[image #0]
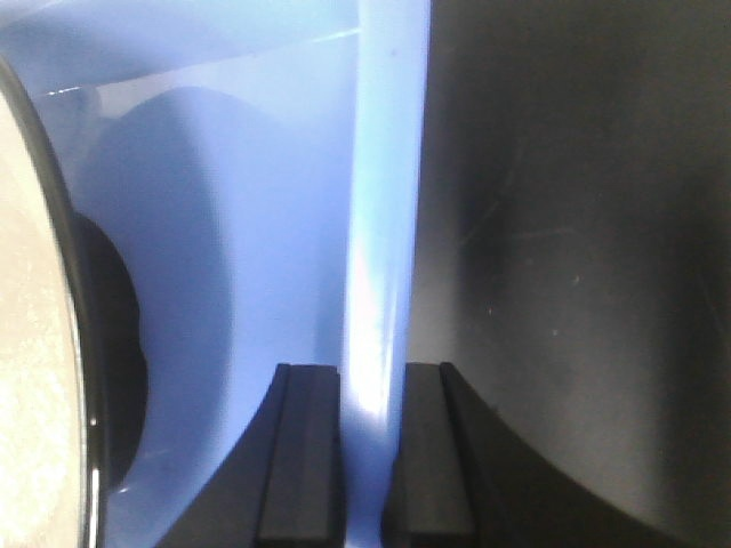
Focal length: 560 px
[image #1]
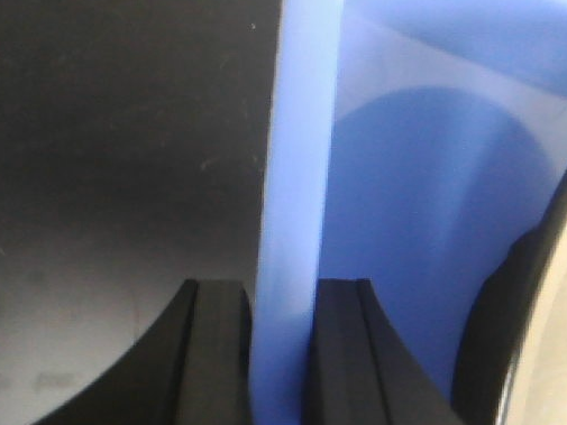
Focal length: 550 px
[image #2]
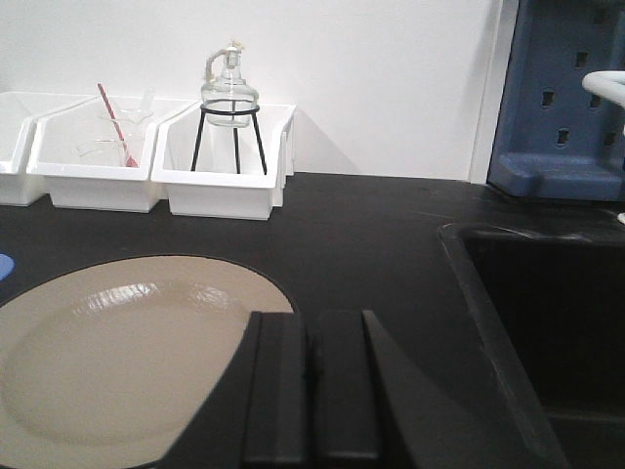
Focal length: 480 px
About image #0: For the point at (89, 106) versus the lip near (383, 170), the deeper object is the point at (89, 106).
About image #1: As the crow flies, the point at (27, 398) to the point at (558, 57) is 29.2 centimetres.
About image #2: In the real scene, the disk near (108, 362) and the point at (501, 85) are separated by 64.4 centimetres, point to point.
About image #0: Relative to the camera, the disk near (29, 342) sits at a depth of 16.8 centimetres.
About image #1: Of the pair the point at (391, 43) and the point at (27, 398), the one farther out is the point at (27, 398).
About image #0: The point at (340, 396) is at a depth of 9.1 centimetres.
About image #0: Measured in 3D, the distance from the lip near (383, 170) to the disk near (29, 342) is 13.5 centimetres.
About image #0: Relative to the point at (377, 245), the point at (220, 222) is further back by 9.1 centimetres.
